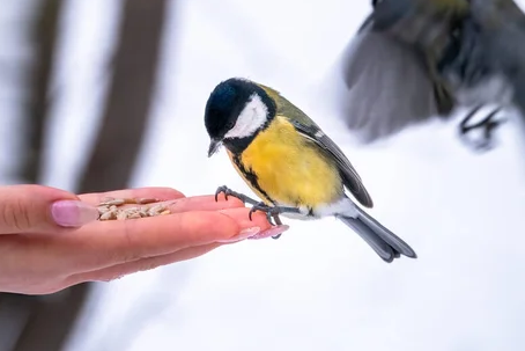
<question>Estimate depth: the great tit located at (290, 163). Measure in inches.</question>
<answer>Somewhere near 20.6 in.</answer>
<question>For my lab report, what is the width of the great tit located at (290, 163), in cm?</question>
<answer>5.2 cm</answer>
